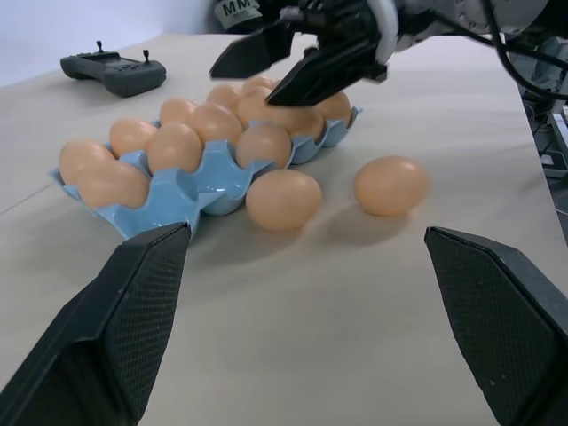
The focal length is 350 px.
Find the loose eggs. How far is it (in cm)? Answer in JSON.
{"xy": [282, 200], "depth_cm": 21.1}
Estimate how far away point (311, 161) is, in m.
0.305
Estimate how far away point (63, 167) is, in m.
0.248
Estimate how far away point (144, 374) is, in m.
0.071
